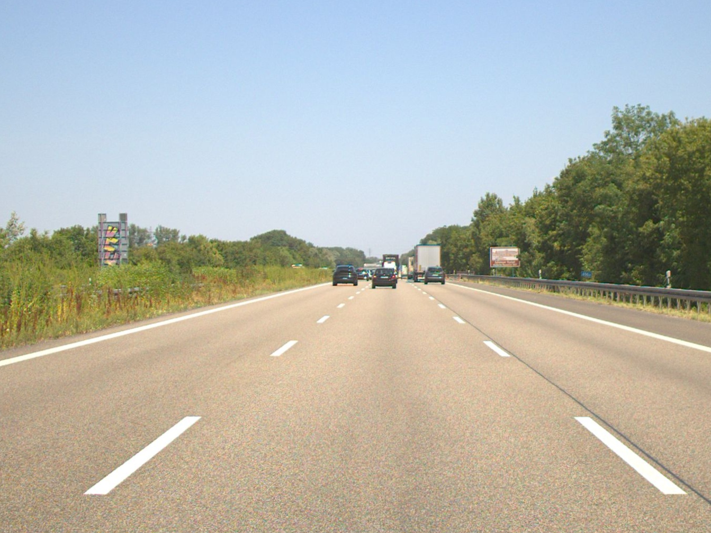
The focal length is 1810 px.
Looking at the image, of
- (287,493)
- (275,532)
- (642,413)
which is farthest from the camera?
(642,413)

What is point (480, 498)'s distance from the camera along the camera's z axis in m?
11.9

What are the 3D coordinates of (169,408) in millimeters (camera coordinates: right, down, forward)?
(-1964, 1497, 19222)

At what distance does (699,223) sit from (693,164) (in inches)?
100

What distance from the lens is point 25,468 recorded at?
1367 cm

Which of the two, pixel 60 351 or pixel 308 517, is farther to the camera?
pixel 60 351

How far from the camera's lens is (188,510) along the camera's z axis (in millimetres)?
11359

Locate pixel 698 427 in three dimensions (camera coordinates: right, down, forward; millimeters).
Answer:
(3286, 1535, 17277)

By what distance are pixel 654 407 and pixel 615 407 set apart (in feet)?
1.41

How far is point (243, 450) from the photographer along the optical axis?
15.0 meters

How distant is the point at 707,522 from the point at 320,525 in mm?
2343

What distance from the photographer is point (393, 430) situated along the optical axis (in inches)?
665

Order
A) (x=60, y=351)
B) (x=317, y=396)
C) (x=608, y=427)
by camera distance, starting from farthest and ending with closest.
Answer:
1. (x=60, y=351)
2. (x=317, y=396)
3. (x=608, y=427)

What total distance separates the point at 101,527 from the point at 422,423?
288 inches

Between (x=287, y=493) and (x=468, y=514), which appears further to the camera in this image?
(x=287, y=493)

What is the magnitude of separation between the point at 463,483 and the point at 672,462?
2.22m

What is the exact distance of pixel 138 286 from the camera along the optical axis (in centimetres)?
5253

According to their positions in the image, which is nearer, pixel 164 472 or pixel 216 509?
pixel 216 509

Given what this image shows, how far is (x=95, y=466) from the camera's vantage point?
45.2 ft

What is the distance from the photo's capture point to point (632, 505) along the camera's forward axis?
462 inches

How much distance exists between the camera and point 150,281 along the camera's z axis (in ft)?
192

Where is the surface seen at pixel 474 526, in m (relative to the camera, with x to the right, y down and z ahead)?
(0.70, 1.52, 10.63)

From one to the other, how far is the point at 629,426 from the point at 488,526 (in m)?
6.86
